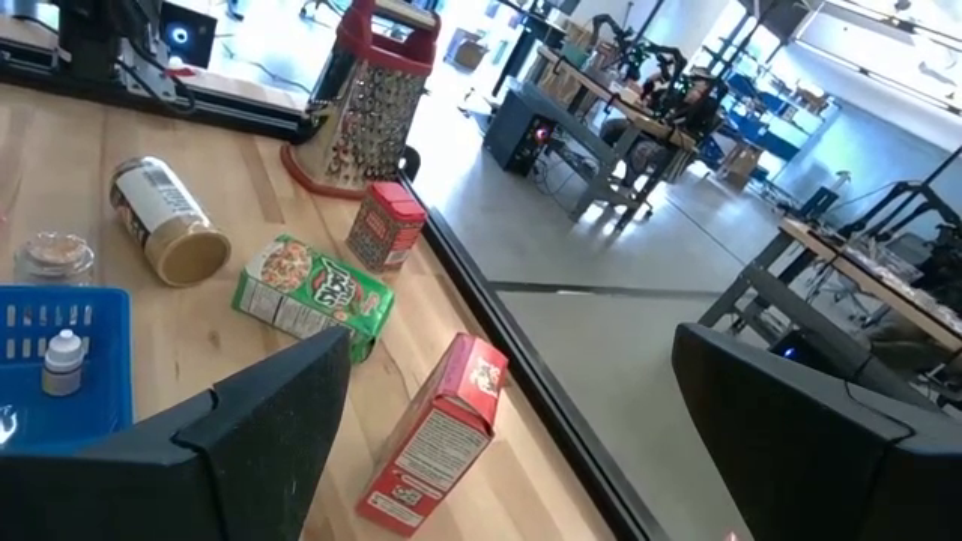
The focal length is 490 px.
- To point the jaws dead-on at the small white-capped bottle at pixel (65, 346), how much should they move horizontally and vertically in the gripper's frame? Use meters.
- Go 0.255 m to the left and 0.088 m down.
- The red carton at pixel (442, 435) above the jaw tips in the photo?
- No.
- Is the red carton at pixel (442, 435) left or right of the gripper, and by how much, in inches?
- I'd say 1.3 in to the left.
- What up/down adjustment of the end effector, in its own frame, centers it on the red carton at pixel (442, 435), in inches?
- For the arm to point straight at the red carton at pixel (442, 435), its up/down shift in gripper coordinates is 5.4 in down.
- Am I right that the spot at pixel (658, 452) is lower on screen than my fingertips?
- Yes.
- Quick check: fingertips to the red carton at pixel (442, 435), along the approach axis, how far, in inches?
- Around 5.4 in to go.
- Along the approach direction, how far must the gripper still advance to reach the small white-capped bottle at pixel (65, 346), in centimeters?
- 15.4 cm or so.
